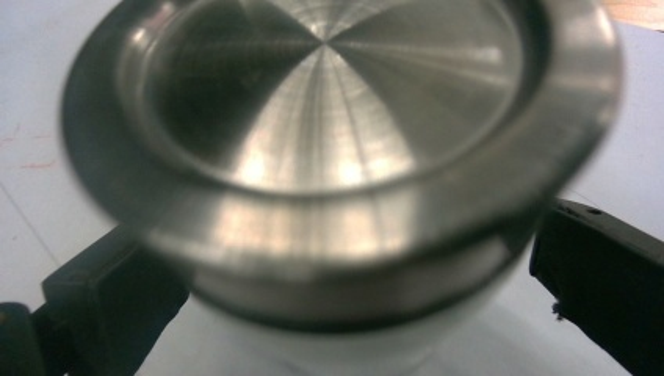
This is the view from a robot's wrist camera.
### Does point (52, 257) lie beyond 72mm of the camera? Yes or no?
yes

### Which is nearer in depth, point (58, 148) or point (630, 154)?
point (630, 154)

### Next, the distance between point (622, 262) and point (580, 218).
11mm

